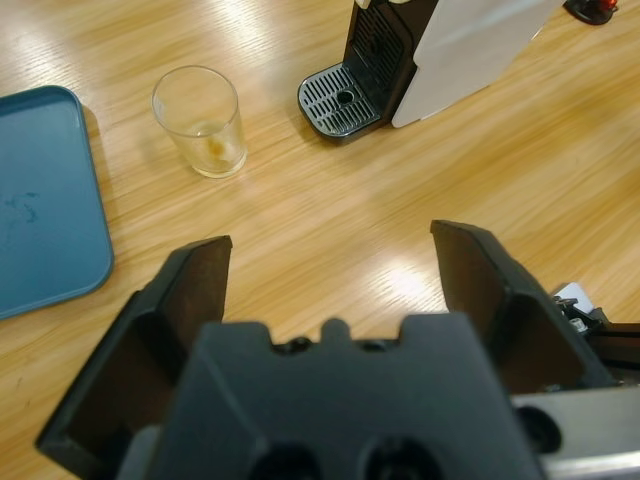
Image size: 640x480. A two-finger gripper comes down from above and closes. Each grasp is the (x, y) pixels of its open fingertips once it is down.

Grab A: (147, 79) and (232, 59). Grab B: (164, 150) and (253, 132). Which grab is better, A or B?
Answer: B

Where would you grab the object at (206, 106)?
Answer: [[155, 131], [247, 103]]

